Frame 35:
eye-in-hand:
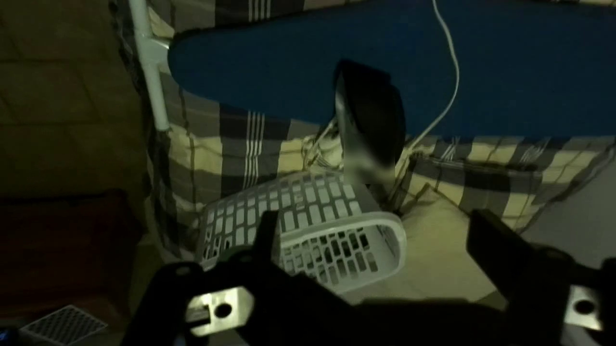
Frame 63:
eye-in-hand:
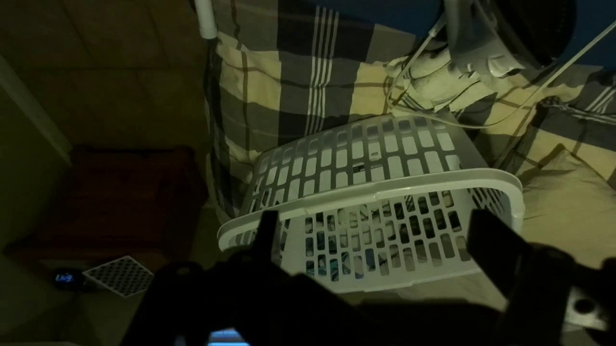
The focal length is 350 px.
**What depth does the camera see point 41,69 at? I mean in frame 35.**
Maybe 131.9 centimetres.

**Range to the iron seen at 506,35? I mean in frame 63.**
That's 34.3 centimetres.

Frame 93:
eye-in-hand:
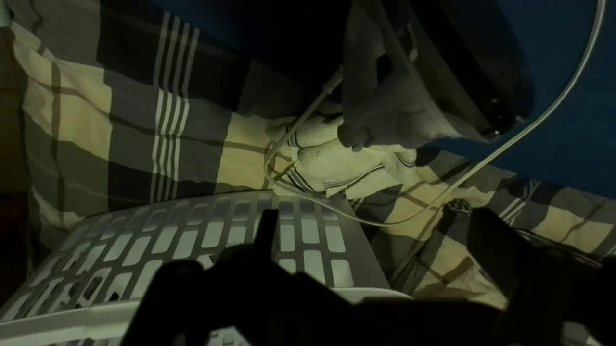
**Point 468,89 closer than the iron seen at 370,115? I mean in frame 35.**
no

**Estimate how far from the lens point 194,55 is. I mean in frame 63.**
The depth is 141.1 centimetres.

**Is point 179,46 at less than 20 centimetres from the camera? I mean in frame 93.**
no

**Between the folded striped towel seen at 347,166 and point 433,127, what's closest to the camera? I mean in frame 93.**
Closer: point 433,127

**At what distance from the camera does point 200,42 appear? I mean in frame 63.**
It's about 136.4 centimetres away.

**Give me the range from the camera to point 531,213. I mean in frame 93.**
The depth is 61.9 centimetres.

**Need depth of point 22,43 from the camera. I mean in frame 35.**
Its depth is about 123.9 centimetres.

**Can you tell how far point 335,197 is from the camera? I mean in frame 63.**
I'd estimate 59.6 centimetres.

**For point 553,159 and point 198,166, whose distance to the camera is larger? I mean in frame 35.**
Point 553,159 sits farther back.

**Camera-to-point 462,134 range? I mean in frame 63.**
About 68.5 centimetres.

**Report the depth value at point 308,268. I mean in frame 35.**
118.7 centimetres, roughly.

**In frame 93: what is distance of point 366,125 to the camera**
It's 25.6 centimetres away.

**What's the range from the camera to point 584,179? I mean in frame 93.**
The depth is 52.6 centimetres.

